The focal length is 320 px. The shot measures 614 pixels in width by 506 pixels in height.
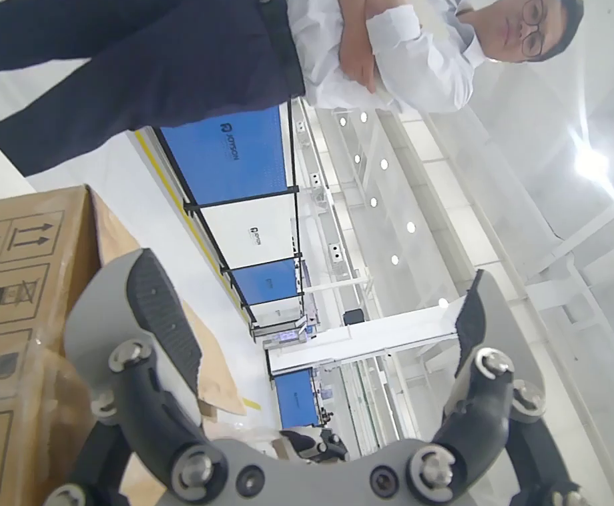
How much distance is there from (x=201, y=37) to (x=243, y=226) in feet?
9.390

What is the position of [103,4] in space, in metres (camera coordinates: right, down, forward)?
(-0.501, -0.610, 0.764)

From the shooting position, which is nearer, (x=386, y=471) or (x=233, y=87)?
(x=386, y=471)

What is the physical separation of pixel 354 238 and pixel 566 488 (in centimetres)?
640.9

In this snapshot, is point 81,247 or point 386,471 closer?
point 386,471

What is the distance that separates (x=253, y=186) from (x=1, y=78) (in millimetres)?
2106

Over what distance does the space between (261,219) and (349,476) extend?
3.535 meters

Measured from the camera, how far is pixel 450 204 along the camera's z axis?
4.417 metres

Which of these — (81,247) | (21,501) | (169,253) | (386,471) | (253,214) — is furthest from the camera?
(253,214)

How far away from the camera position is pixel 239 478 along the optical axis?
6.1 cm

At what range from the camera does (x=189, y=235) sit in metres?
3.250

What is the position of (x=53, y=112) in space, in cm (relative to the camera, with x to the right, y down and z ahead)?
(-62.9, -34.9, 78.3)

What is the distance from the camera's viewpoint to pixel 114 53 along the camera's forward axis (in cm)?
76.3

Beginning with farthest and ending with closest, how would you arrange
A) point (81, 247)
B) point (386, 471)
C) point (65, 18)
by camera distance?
1. point (65, 18)
2. point (81, 247)
3. point (386, 471)

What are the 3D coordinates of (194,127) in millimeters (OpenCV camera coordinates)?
(-879, -984, 2514)

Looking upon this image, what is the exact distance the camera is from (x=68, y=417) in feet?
0.493

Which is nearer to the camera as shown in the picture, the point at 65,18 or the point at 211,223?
the point at 65,18

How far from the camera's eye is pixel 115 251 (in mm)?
204

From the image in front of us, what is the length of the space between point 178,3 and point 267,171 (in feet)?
7.293

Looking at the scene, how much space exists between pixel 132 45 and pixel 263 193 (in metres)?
2.474

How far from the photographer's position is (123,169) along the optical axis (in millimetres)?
2065

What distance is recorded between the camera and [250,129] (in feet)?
8.500

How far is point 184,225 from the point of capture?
3.144m
